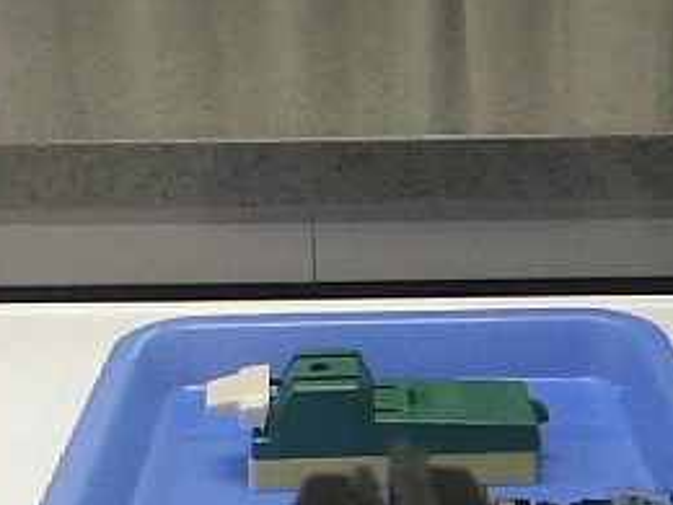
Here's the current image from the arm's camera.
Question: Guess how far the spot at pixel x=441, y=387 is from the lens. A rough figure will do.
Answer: 0.54 meters

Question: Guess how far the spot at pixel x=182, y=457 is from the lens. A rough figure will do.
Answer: 0.56 meters

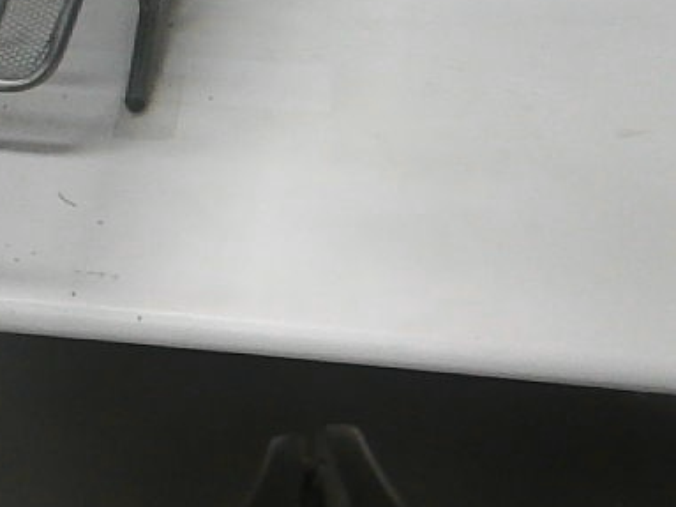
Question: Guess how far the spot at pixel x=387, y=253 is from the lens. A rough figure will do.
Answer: 0.39 meters

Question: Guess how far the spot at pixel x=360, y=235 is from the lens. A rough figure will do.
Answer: 0.39 meters

